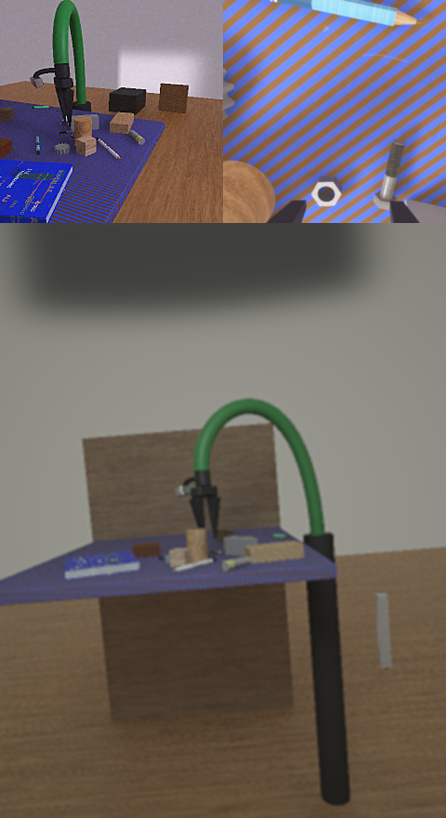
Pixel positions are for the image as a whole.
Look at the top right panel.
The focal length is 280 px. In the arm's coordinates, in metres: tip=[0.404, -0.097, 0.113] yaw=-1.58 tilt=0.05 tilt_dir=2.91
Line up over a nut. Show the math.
Nut: pixel (327, 197)
Spot straight below the gripper: (354, 166)
Offset right in the picture ≈ -0.017 m
Offset up in the picture ≈ -0.019 m
Picture right, in the arm's axes = (cos(yaw), sin(yaw)) = (cos(-1.58), sin(-1.58)) = (-0.009, -1.000)
Picture up, in the arm's axes = (-sin(yaw), cos(yaw)) = (1.000, -0.009)
Move = offset right × picture right + offset up × picture up = -0.017 × (-0.009, -1.000) + (-0.019) × (1.000, -0.009) = (-0.019, 0.017) m
Target = tip + move = (0.404, -0.097) + (-0.019, 0.017) = (0.385, -0.080) m
Length of the move = √((-0.019)² + 0.017²) = 0.025 m
Lined up already (within 0.02 m)? 0.025 ≥ 0.02, so no
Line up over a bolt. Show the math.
Bolt: pixel (390, 176)
Spot straight below the gripper: (354, 166)
Offset right in the picture ≈ 0.022 m
Offset up in the picture ≈ -0.001 m
Picture right, in the arm's axes = (cos(yaw), sin(yaw)) = (cos(-1.58), sin(-1.58)) = (-0.009, -1.000)
Picture up, in the arm's axes = (-sin(yaw), cos(yaw)) = (1.000, -0.009)
Move = offset right × picture right + offset up × picture up = 0.022 × (-0.009, -1.000) + (-0.001) × (1.000, -0.009) = (-0.001, -0.022) m
Target = tip + move = (0.404, -0.097) + (-0.001, -0.022) = (0.403, -0.119) m
Length of the move = √((-0.001)² + (-0.022)²) = 0.022 m
Lined up already (within 0.02 m)? 0.022 ≥ 0.02, so no
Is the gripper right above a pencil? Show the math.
Pencil: pixel (357, 10)
Spot straight below the gripper: (354, 166)
Offset right in the picture ≈ 0.002 m
Offset up in the picture ≈ 0.093 m
Picture right, in the arm's axes = (cos(yaw), sin(yaw)) = (cos(-1.58), sin(-1.58)) = (-0.009, -1.000)
Picture up, in the arm's axes = (-sin(yaw), cos(yaw)) = (1.000, -0.009)
Move = offset right × picture right + offset up × picture up = 0.002 × (-0.009, -1.000) + 0.093 × (1.000, -0.009) = (0.093, -0.003) m
Target = tip + move = (0.404, -0.097) + (0.093, -0.003) = (0.497, -0.100) m
Length of the move = √(0.093² + (-0.003)²) = 0.093 m
Lined up (within 0.02 m)? 0.093 ≥ 0.02, so no
